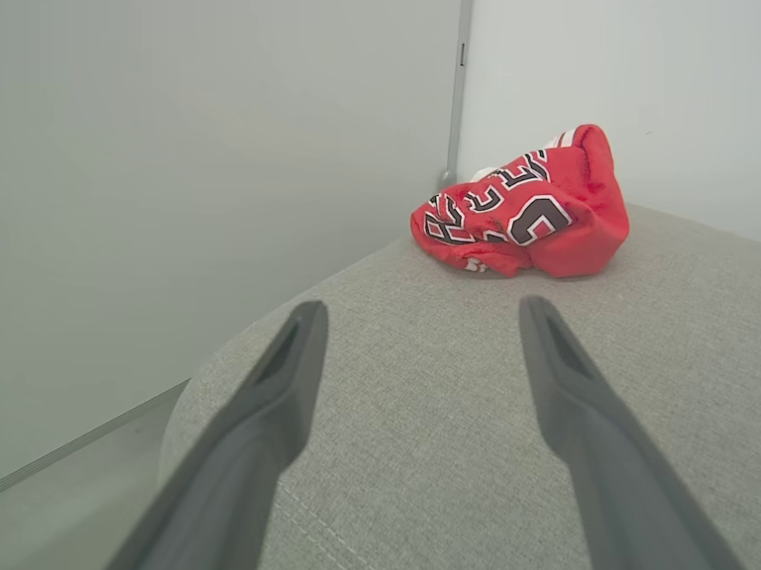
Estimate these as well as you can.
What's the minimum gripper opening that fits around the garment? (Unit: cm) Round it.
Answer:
Approx. 9 cm.
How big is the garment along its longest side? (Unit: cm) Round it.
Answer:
Approx. 15 cm.
